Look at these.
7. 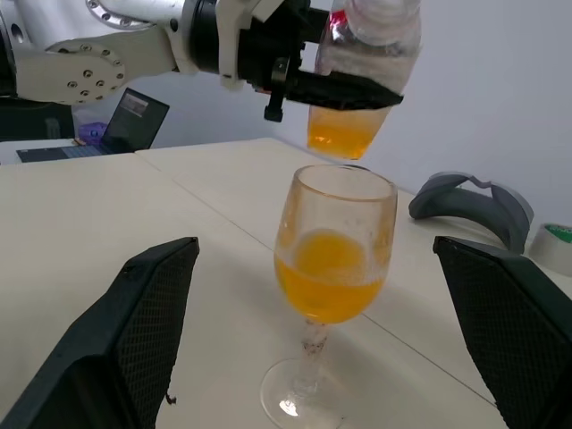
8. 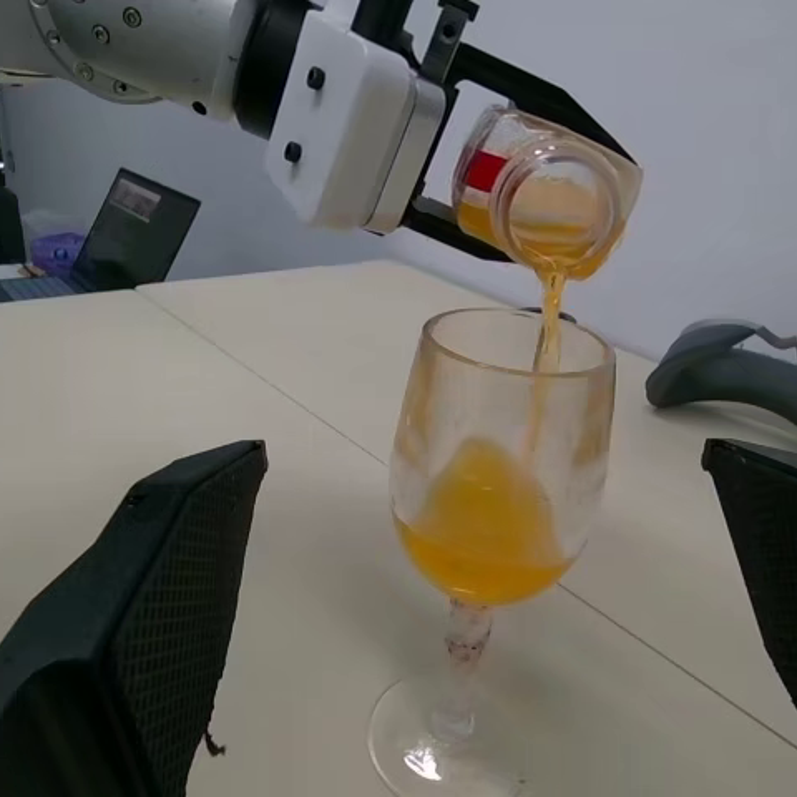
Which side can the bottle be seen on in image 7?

right

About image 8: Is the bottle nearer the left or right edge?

right

